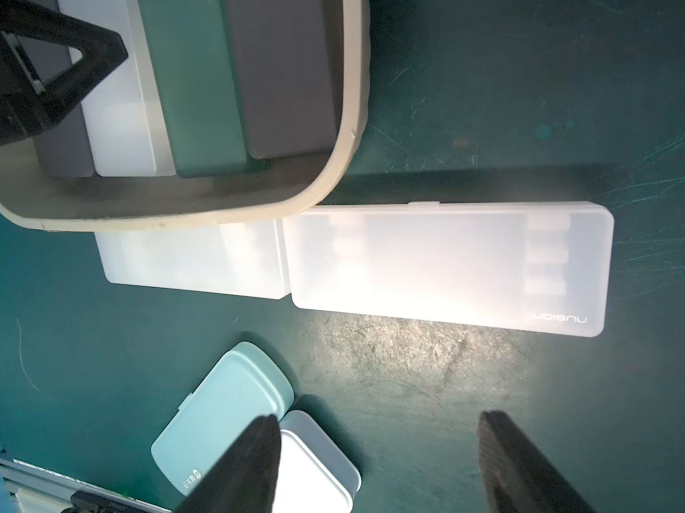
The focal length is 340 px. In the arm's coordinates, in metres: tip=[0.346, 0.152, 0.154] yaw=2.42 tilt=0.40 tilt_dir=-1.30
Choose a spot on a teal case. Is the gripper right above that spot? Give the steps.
Teal case: at (244, 390)
Going straight down, the gripper lands at: (444, 294)
Offset right in the image ~ -0.168 m
Offset up in the image ~ -0.107 m
Image right, in the arm's axes = (cos(yaw), sin(yaw)) = (cos(2.42), sin(2.42)) = (-0.751, 0.661)
Image up, in the arm's axes = (-sin(yaw), cos(yaw)) = (-0.661, -0.751)
Move = offset right * image right + offset up * image up = -0.168 * (-0.751, 0.661) + (-0.107) * (-0.661, -0.751) = (0.197, -0.031) m
Goal = tip + move = (0.346, 0.152) + (0.197, -0.031) = (0.543, 0.121) m
Distance to move = sqrt(0.197**2 + (-0.031)**2) = 0.199 m
Lined up (within 0.02 m)? 0.199 >= 0.02, so no
